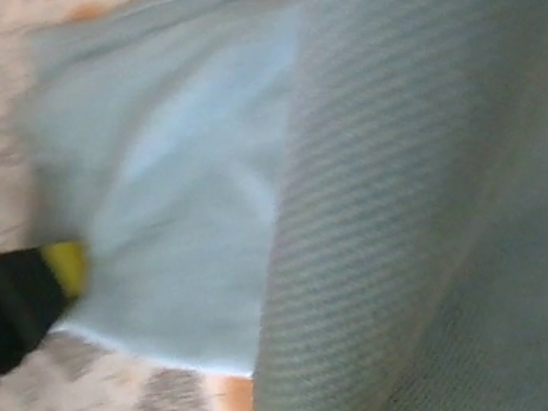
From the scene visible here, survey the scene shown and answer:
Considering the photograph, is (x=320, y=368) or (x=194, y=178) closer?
(x=320, y=368)

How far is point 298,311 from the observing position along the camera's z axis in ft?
0.21

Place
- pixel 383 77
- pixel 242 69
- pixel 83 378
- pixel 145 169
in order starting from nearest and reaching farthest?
pixel 383 77, pixel 242 69, pixel 145 169, pixel 83 378

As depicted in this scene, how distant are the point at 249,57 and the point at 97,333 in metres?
0.20

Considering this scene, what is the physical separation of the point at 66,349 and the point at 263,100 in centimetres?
22.5

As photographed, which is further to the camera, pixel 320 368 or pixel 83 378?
pixel 83 378

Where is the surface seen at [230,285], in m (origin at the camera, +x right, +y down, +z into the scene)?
(-0.025, 0.046, 0.354)

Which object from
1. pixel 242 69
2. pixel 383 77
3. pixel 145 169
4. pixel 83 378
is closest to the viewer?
pixel 383 77

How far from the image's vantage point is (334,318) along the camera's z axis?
63 millimetres

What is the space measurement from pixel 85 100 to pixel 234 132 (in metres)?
0.12

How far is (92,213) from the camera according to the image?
0.40 metres

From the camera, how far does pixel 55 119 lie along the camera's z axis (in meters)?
0.41

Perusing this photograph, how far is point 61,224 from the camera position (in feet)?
1.36

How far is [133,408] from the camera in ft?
1.31

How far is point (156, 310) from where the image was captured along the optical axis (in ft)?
1.22

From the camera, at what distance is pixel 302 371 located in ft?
0.21

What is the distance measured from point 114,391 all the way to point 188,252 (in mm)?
117

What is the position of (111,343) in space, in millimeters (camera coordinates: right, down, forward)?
(-102, 86, 383)

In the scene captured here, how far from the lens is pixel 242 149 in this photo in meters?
0.35

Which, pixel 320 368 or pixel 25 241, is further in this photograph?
pixel 25 241

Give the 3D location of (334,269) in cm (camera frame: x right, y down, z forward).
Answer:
(0.6, 0.7, 6.2)
